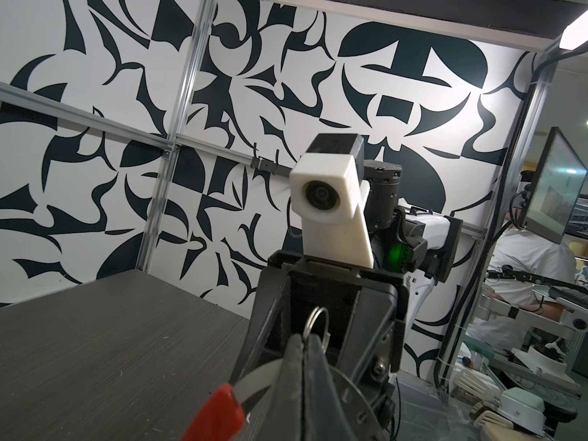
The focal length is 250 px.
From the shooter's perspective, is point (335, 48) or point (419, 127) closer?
point (419, 127)

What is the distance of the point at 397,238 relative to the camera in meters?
0.25

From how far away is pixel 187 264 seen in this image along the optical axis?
89.3 centimetres

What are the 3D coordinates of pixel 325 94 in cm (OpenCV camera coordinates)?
(10.1, -37.0, 75.8)

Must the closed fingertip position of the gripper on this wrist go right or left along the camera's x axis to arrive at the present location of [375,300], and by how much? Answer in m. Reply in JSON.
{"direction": "right", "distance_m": 0.045}

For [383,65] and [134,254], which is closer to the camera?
[383,65]

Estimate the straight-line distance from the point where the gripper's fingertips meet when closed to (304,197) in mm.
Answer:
75

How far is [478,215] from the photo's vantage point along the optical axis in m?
0.68

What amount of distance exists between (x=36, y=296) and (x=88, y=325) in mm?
190

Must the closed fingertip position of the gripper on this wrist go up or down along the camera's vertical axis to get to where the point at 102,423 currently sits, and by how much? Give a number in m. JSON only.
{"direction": "down", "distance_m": 0.238}

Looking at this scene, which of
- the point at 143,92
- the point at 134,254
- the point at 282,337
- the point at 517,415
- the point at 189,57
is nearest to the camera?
the point at 282,337

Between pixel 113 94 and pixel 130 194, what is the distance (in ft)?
0.92

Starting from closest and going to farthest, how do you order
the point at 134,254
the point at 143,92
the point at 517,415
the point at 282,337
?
1. the point at 282,337
2. the point at 517,415
3. the point at 143,92
4. the point at 134,254

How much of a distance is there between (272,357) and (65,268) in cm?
77.9

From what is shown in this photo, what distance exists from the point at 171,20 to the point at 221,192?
499 millimetres

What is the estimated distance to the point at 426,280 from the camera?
46.4 cm

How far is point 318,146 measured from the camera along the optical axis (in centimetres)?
13.5

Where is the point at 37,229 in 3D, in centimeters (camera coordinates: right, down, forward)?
(-59.2, 1.8, 59.3)

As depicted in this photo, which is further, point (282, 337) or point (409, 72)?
point (409, 72)

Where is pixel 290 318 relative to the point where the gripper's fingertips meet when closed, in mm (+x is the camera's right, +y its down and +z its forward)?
(-4, 18, 84)

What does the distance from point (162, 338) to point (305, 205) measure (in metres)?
0.61

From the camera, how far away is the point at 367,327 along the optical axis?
0.429 feet

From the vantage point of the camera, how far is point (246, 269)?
2.765 feet

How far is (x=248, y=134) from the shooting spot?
0.82m

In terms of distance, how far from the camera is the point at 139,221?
0.86 metres

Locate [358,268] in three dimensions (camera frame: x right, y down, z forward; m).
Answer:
(0.046, 0.031, 0.171)

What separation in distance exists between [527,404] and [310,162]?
3.040 feet
